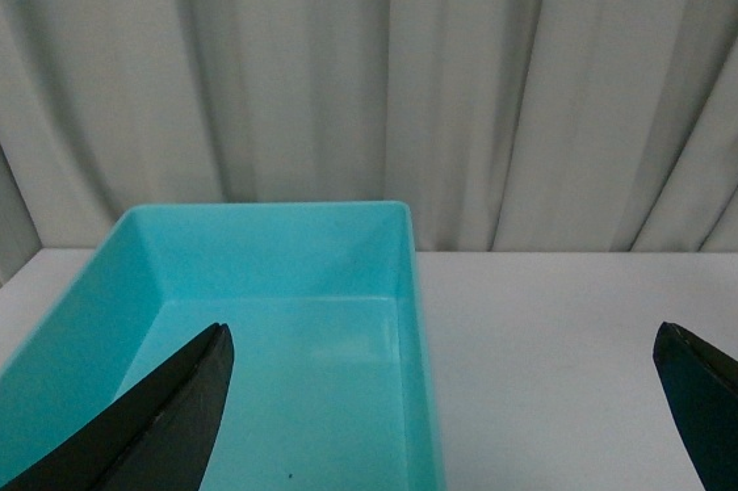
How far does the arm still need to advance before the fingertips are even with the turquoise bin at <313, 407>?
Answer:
~19.1 cm.
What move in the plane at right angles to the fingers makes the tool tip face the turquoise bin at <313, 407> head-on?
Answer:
6.5 cm left, then 25.0 cm down.
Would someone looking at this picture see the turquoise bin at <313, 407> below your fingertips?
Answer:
Yes.
